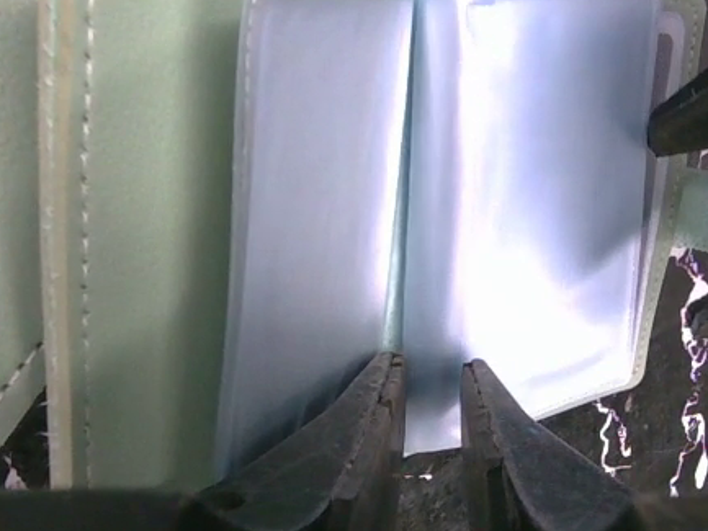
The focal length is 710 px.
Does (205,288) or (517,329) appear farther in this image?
(517,329)

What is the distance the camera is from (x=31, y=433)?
0.392 ft

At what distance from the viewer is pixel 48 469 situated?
123 millimetres

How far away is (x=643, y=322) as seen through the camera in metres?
0.178

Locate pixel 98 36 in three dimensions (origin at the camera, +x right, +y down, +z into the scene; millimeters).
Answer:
(-35, -32, 103)

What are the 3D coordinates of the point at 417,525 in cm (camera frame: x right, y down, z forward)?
(1.6, 6.4, 17.1)

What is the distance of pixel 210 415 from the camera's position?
12.6cm

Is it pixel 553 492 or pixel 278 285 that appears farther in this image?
pixel 278 285

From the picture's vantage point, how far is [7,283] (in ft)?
0.362

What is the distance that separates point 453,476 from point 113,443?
0.284ft

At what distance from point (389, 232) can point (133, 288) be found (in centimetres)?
4.8

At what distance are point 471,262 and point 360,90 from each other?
0.136 feet

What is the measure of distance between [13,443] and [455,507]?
0.104 m

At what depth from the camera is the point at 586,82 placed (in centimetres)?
14.3

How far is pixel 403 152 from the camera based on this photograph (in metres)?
0.135

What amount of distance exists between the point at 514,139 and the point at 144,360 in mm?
79

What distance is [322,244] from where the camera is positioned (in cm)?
12.6

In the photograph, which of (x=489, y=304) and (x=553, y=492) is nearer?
(x=553, y=492)

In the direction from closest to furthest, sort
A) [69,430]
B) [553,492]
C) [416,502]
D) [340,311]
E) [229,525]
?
[229,525] < [553,492] < [69,430] < [340,311] < [416,502]

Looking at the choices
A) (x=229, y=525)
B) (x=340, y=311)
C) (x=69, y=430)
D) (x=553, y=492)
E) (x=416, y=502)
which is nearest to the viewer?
(x=229, y=525)

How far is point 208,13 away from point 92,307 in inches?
1.86

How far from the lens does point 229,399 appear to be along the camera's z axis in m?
0.122

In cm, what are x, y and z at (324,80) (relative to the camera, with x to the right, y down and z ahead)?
(-0.4, -3.0, 11.7)
